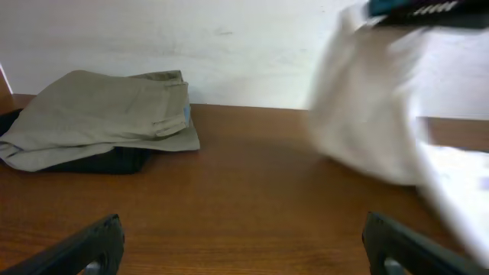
Input: how far the khaki-grey garment at pixel (97, 111) from gripper fingers
A) 83 cm B) 42 cm
Output: B)
